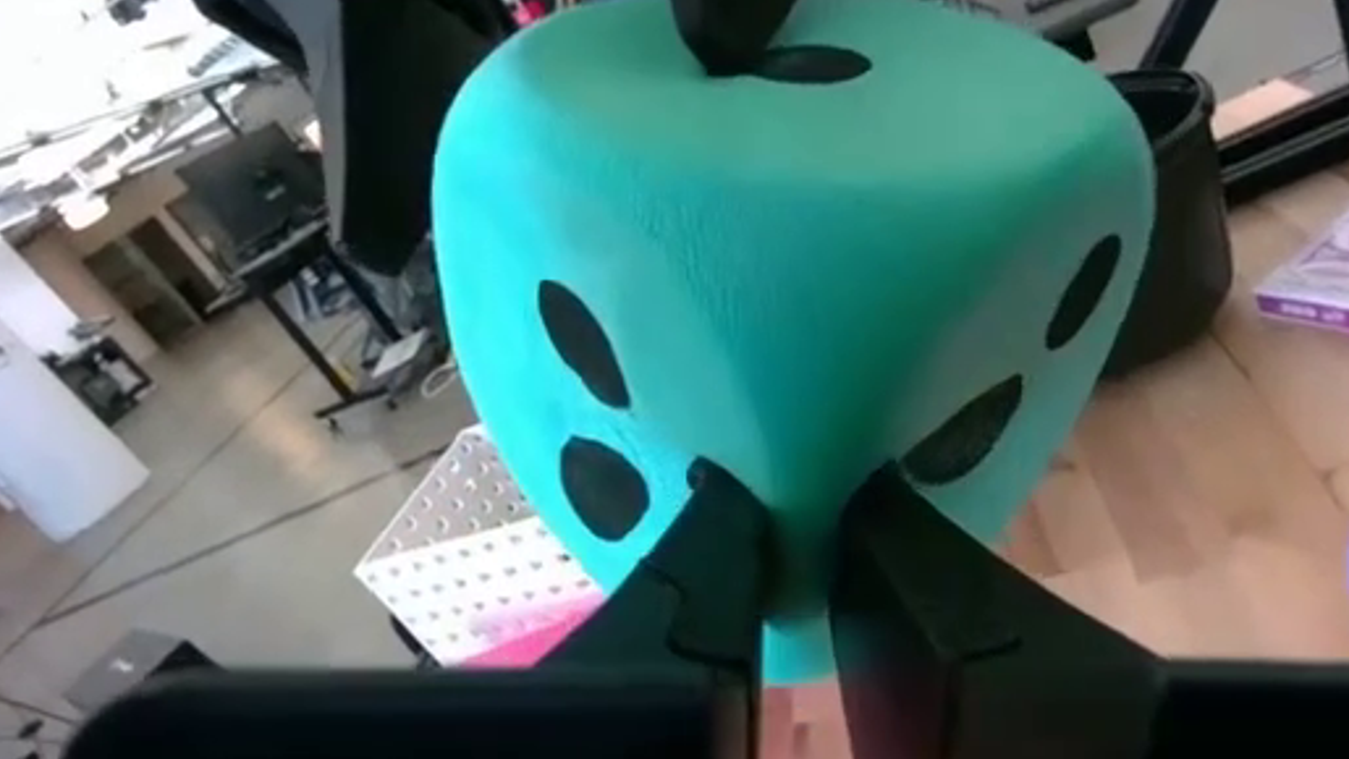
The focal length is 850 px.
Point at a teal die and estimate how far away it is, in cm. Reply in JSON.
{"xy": [792, 265], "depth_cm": 8.6}
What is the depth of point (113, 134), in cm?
457.3
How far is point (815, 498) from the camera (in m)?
0.090
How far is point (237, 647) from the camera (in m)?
3.032
